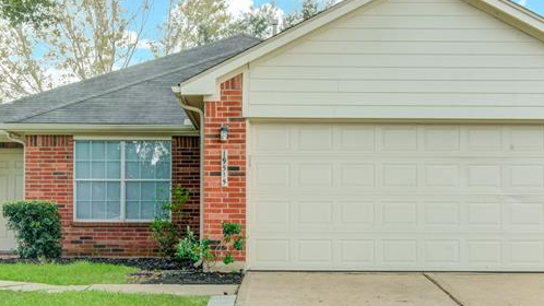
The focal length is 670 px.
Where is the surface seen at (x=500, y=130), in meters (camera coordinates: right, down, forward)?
(3.34, -0.32, 9.85)

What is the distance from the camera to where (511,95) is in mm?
9654

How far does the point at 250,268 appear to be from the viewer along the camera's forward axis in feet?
31.5

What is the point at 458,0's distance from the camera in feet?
32.2

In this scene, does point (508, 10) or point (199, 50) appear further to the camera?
point (199, 50)

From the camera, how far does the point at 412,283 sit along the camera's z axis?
8.68 m

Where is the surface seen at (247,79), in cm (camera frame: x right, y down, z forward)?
(-36, -106, 967)

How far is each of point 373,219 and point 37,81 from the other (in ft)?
67.6

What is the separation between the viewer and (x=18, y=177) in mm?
13941

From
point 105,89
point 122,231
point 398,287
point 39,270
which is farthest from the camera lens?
point 105,89

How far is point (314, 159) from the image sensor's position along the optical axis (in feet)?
32.1

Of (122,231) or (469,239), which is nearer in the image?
(469,239)

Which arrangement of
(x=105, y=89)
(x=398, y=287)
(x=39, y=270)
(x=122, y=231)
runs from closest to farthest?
(x=398, y=287), (x=39, y=270), (x=122, y=231), (x=105, y=89)

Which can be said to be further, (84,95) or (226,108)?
(84,95)

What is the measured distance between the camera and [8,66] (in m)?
27.0

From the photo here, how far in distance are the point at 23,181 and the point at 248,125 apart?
6370 mm

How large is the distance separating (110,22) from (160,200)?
1535 cm

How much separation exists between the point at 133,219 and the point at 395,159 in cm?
535

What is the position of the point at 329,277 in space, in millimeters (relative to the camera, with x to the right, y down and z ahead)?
(790, 1717, 9202)

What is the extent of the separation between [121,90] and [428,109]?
6.75 meters

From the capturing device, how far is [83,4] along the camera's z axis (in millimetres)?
25949

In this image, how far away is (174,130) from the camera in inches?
481

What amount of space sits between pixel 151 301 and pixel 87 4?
20825mm
